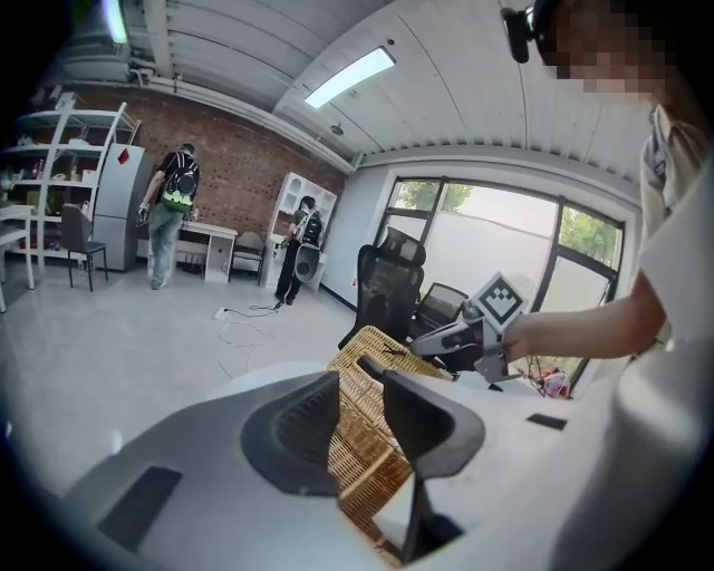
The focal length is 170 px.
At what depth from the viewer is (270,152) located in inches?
85.36

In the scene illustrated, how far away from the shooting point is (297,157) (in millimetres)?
2484

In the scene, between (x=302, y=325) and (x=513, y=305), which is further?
(x=302, y=325)

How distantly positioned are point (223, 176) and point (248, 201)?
560 millimetres

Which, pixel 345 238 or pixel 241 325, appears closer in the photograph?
pixel 241 325

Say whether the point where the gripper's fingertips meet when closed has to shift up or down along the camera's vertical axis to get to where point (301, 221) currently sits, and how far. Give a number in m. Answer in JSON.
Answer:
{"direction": "up", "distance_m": 0.887}

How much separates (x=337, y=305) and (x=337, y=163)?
2.696 m

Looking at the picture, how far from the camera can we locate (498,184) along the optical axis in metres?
1.706

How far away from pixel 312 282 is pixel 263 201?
1744 millimetres

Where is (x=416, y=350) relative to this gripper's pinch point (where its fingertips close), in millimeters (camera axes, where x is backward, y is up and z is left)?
(-154, -52, -89)

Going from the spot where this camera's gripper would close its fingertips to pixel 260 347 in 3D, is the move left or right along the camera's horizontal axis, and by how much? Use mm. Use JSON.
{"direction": "left", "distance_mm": 845}

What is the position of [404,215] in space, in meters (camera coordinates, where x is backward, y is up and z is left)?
(-2.706, 1.239, -0.783)

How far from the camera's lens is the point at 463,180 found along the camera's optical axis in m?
2.016

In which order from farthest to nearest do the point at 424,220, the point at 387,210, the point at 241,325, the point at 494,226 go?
the point at 387,210
the point at 424,220
the point at 494,226
the point at 241,325

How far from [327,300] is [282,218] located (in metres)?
1.699

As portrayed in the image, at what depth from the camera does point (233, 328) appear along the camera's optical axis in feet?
4.384

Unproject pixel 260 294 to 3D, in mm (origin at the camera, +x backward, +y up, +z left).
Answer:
(-2199, -101, 1394)

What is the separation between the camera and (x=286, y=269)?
214.5cm

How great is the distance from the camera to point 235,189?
2.097 meters

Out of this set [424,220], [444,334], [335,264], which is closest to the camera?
[444,334]

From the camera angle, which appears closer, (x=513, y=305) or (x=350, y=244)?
(x=513, y=305)

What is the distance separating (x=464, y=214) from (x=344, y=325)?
2339mm

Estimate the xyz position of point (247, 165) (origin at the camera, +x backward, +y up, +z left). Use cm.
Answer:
(-204.0, 194.9, 177.2)

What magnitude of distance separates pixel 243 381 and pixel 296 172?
11.039 feet

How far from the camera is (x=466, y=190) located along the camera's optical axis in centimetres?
204.5

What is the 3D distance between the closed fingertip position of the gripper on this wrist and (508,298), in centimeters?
22.2

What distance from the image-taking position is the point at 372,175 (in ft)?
9.343
